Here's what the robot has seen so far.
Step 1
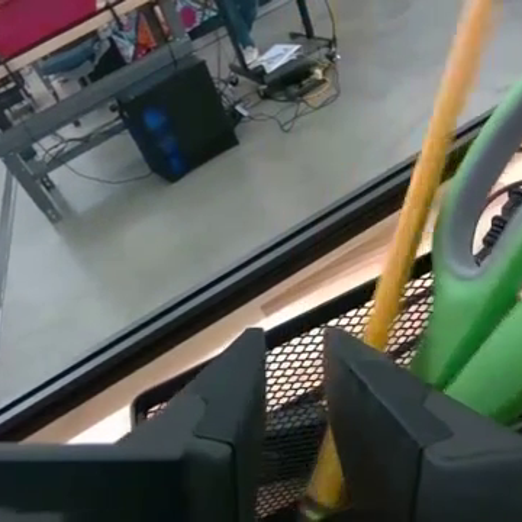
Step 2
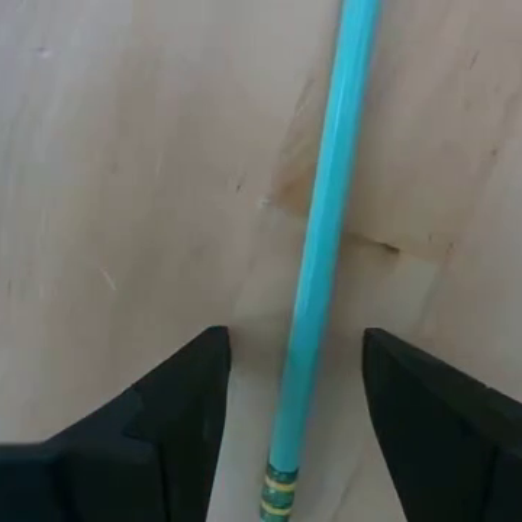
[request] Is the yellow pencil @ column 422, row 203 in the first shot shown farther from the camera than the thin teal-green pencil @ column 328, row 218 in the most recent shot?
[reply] yep
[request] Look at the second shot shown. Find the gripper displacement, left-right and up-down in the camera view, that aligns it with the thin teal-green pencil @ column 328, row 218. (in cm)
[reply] 0.5cm to the right / 3.2cm up
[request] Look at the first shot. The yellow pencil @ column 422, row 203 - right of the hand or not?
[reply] yep
